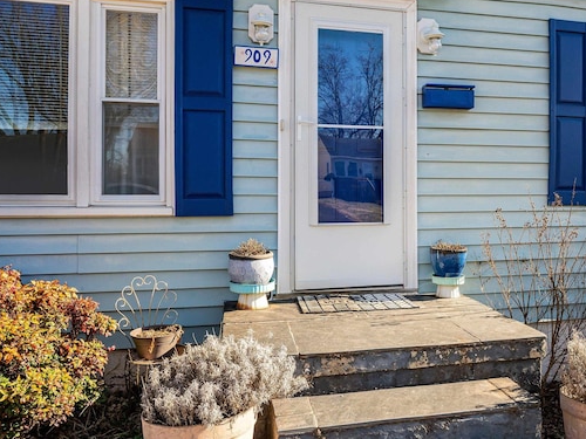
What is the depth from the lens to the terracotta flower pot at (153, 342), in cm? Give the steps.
Opposite edges: (130, 337), (182, 330)
Real size across the view ≈ 30.2 cm
Size in pixels = √((182 - 130)² + (337 - 330)²) = 52 px
Focal length ≈ 510 px
Depth = focal length × real size / size in pixels = 510 × 30.2 / 52 = 296.2 cm
